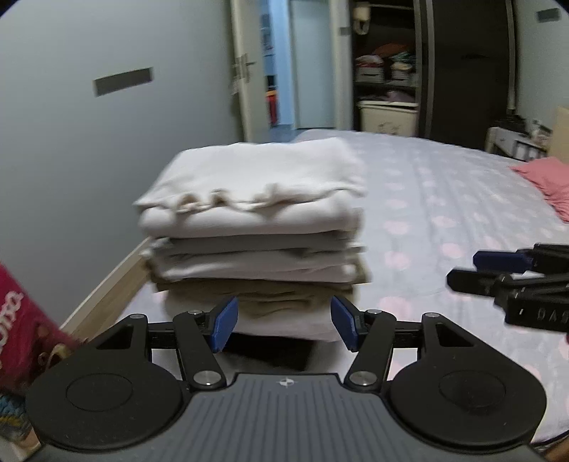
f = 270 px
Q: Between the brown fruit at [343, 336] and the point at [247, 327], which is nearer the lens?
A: I can't see the brown fruit here.
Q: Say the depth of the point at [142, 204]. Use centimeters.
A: About 29.3 cm from the camera.
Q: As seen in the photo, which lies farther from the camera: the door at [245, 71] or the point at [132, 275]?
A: The door at [245, 71] is more distant.
